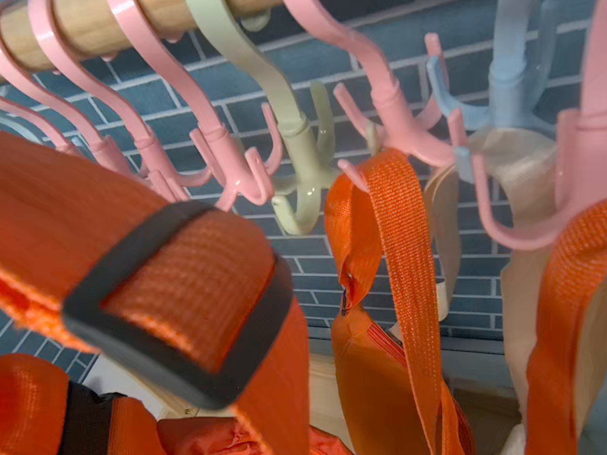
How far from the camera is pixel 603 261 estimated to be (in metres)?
0.109

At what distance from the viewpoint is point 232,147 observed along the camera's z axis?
0.219 meters

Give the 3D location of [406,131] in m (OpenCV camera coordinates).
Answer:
(0.046, -0.039, 0.179)

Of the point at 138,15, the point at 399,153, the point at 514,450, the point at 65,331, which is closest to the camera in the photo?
the point at 65,331

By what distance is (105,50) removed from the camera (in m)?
0.181

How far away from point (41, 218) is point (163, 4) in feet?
0.391

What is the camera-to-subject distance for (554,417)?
138 mm

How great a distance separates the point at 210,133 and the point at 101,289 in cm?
16.5

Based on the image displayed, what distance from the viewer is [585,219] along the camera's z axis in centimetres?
11.7

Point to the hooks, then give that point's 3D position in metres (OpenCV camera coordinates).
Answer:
(302, 157), at (-0.001, -0.032, 0.200)

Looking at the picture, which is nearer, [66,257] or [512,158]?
[66,257]

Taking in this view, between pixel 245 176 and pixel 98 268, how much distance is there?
17.3 cm

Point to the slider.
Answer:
[180, 301]

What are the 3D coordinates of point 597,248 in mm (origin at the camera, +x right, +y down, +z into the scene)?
(83, 6, 111)

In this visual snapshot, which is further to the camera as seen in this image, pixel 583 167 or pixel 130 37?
pixel 130 37

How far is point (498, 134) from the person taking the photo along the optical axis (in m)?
0.165

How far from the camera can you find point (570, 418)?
13.0 centimetres

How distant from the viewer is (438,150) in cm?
17.9
